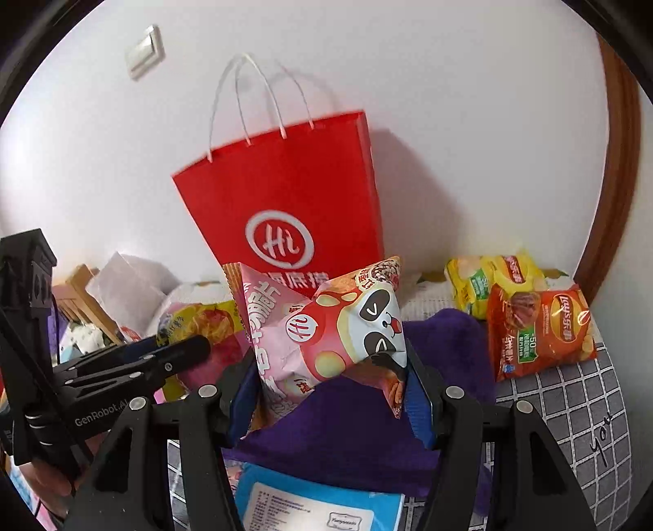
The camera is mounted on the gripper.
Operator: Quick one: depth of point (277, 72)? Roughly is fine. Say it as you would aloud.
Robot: Twenty-five centimetres.
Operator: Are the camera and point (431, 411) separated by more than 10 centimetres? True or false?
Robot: False.
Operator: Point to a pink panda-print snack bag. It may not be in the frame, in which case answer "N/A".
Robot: (326, 331)
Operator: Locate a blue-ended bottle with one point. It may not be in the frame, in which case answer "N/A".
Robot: N/A
